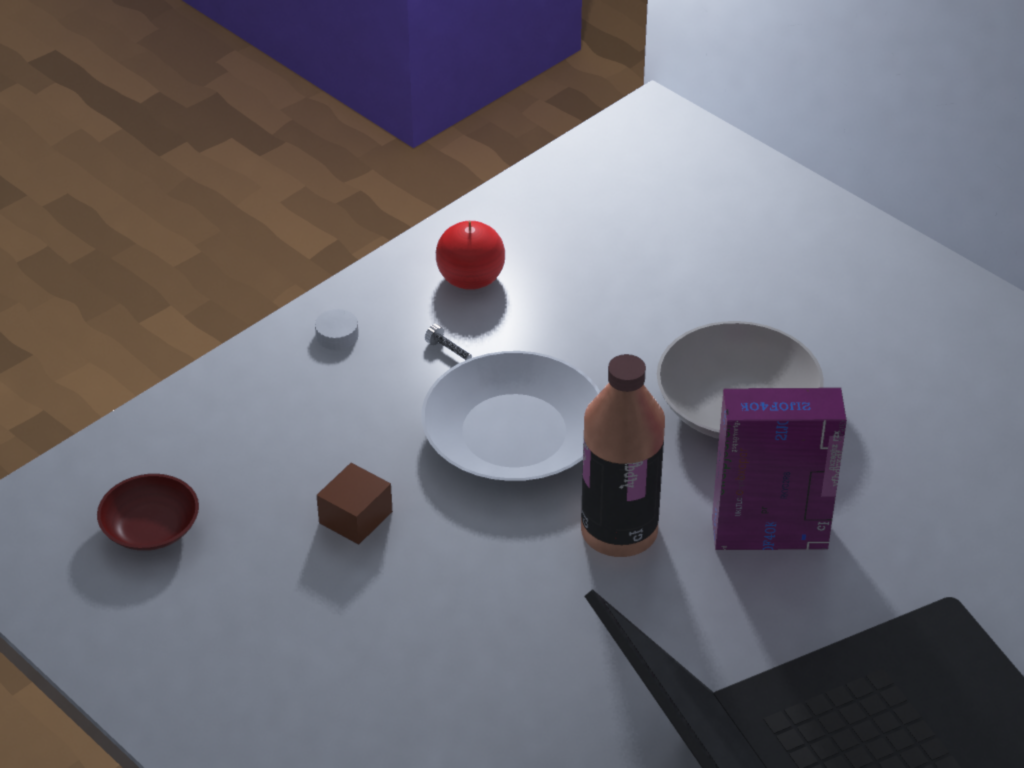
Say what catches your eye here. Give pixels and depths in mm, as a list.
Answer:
- block (354, 503): 1849 mm
- bolt (438, 337): 2033 mm

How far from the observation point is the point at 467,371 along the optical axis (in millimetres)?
1989

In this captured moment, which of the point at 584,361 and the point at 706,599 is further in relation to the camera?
the point at 584,361

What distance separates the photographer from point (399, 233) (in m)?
3.15

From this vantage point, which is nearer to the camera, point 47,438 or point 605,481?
point 605,481

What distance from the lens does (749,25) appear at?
219.2 cm

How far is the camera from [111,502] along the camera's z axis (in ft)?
6.16

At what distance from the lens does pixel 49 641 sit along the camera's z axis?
70.36 inches

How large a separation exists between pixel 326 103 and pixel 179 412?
147.1 centimetres

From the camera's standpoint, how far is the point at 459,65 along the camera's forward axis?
10.726 feet

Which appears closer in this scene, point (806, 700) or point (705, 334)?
point (806, 700)

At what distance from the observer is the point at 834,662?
5.756 ft

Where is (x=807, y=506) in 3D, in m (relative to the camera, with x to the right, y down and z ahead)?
(0.245, 0.102, 1.820)

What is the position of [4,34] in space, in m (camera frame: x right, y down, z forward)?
(-0.812, -0.559, 3.513)

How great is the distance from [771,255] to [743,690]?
549 millimetres

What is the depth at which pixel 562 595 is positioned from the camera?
1.82 meters

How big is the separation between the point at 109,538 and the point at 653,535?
457 millimetres

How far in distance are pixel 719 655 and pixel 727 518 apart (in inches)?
4.76
